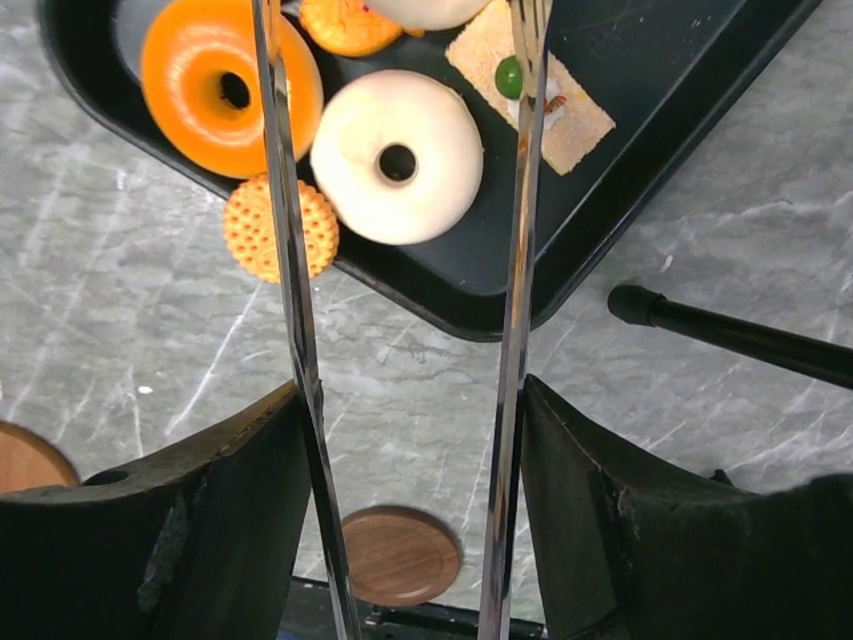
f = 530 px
**Does nudging the white doughnut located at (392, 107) on its right side, as the camera sees it, move it farther or closer, relative to the orange pastry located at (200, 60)?
Options: farther | closer**
closer

**If a caption for this image read 'the white doughnut is on the left, the orange pastry is on the right', would the caption contain an error?
Options: yes | no**
yes

